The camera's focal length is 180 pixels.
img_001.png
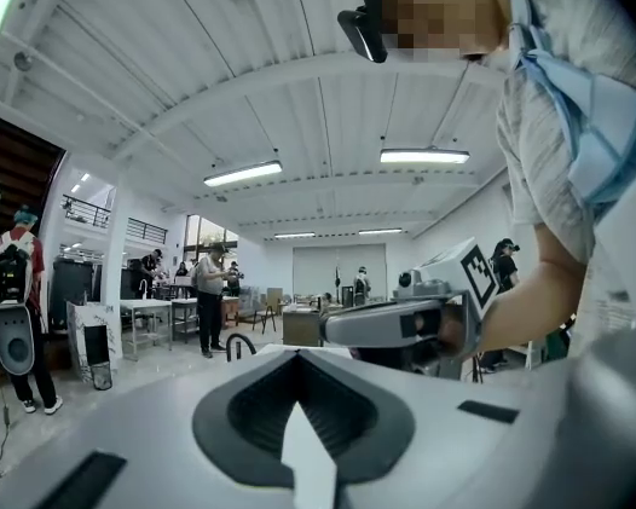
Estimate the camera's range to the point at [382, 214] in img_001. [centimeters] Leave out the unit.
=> 479
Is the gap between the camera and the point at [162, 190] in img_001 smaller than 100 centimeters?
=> No.
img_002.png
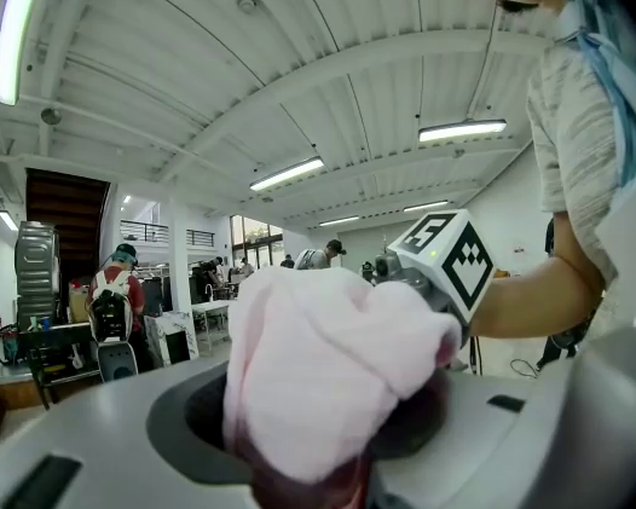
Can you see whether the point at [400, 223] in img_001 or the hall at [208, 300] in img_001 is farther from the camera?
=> point at [400, 223] in img_001
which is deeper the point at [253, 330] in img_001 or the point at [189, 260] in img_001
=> point at [189, 260] in img_001
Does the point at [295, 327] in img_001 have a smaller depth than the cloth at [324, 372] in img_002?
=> No.
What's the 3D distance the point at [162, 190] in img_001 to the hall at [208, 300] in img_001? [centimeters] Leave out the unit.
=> 214
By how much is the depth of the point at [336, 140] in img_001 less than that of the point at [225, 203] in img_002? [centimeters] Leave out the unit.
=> 121
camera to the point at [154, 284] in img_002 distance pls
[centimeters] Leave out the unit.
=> 206
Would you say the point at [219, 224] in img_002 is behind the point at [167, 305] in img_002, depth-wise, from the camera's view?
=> Yes.
